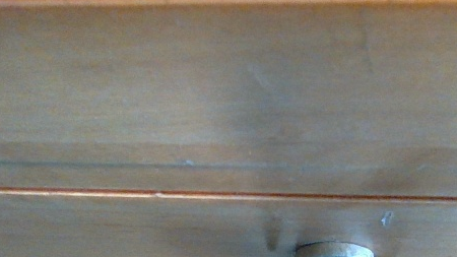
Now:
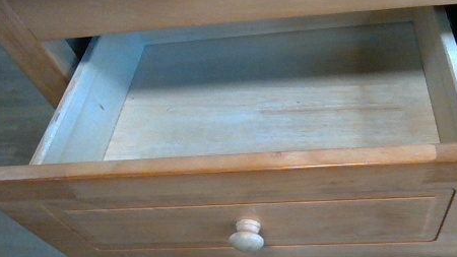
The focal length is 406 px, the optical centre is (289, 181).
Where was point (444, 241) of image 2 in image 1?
out of view
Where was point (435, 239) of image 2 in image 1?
out of view
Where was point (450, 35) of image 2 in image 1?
out of view
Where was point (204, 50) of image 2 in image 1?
out of view
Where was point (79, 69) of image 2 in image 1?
out of view
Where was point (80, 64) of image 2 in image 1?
out of view
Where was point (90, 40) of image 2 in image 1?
out of view
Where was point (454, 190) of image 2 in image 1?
out of view
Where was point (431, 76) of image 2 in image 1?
out of view
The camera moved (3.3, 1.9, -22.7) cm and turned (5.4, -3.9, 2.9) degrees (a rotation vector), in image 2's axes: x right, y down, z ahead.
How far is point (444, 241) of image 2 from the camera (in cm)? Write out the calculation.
Match in image 1: out of view, so can't triangulate
Depth by eye ≈ 32.0 cm
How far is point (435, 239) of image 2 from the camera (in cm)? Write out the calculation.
Match in image 1: out of view, so can't triangulate
Depth by eye ≈ 31.8 cm
